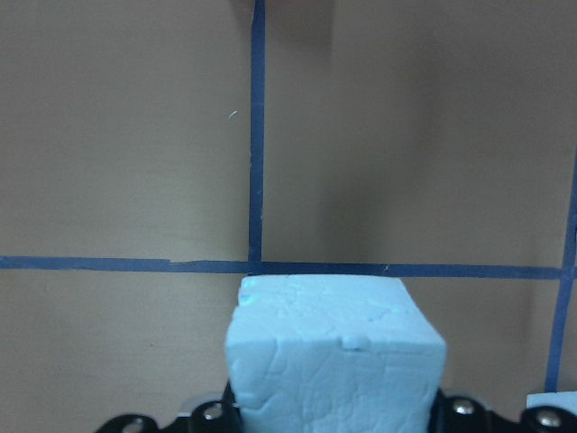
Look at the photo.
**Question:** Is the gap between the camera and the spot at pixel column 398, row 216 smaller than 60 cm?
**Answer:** Yep

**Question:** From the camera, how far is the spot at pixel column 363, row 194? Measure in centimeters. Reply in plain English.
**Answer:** The spot at pixel column 363, row 194 lies at roughly 31.1 cm from the camera.

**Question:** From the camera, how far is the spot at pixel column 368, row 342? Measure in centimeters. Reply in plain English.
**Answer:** The camera is separated from the spot at pixel column 368, row 342 by 11.7 cm.

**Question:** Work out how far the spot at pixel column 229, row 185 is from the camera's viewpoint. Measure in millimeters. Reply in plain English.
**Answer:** Looking through the camera, the spot at pixel column 229, row 185 is about 310 mm away.

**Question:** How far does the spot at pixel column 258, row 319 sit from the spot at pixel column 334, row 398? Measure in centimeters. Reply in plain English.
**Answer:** Going straight from the spot at pixel column 334, row 398 to the spot at pixel column 258, row 319 covers 3.1 cm.

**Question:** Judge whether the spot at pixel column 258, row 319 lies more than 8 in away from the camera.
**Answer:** Nope

